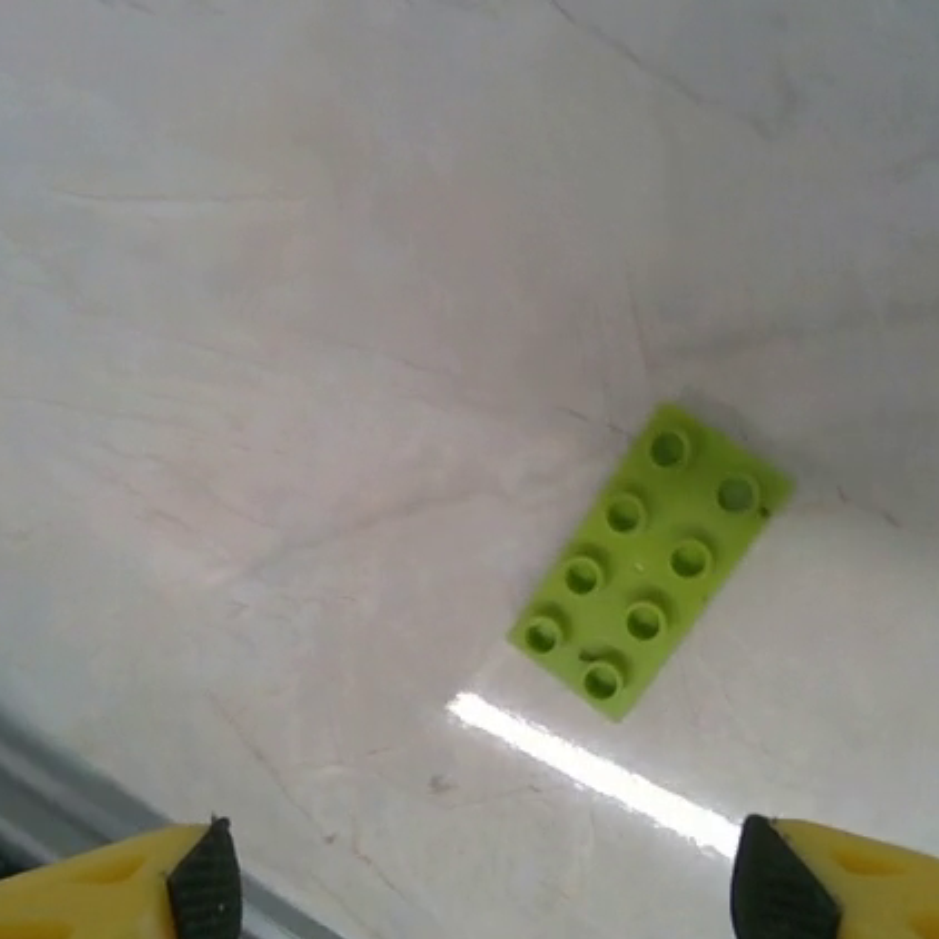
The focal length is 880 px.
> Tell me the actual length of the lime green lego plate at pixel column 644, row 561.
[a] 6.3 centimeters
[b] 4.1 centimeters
[a]
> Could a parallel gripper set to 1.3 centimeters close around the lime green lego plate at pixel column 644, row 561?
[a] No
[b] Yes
[a]
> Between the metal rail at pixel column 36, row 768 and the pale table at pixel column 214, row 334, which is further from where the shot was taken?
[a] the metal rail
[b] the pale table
[a]
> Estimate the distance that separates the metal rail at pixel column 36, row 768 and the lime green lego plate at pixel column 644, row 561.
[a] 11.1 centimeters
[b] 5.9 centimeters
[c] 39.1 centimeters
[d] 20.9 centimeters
[d]
